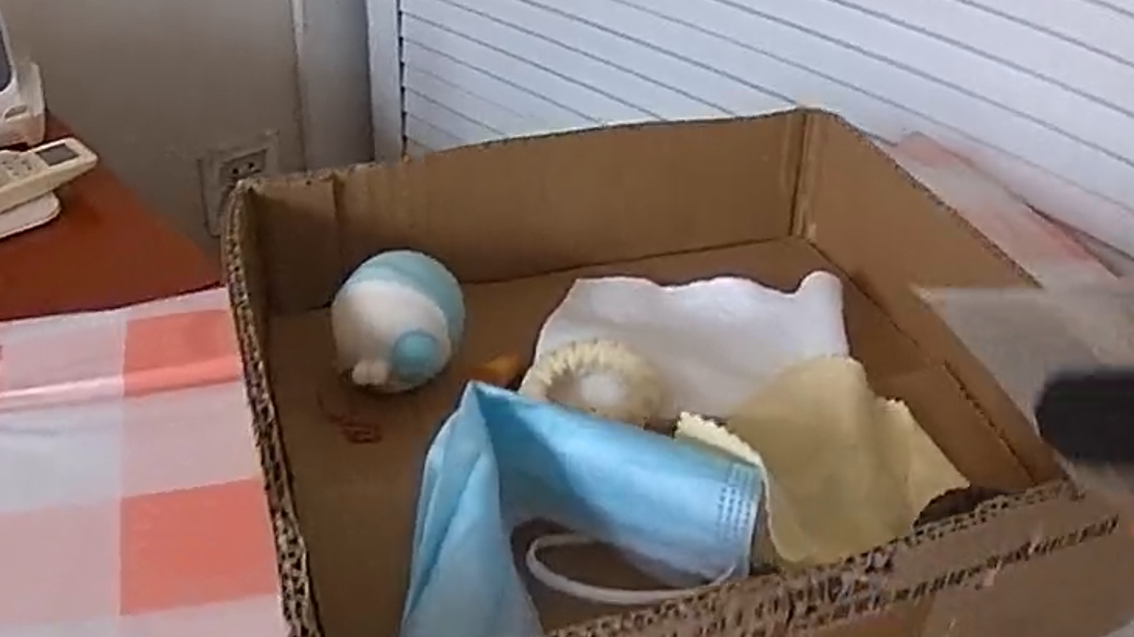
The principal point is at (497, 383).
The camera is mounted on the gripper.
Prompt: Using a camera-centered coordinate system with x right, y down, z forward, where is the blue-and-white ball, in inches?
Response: (-1.1, -1.1, 14.8)

